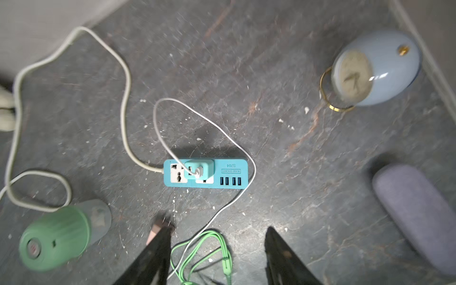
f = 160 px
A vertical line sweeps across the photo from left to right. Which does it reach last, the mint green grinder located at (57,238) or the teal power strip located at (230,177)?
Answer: the teal power strip
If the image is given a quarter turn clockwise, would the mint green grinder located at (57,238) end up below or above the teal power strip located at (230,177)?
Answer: above
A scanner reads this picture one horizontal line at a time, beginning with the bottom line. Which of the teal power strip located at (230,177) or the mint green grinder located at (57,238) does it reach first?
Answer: the mint green grinder
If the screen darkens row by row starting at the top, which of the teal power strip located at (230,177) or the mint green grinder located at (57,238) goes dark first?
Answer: the teal power strip
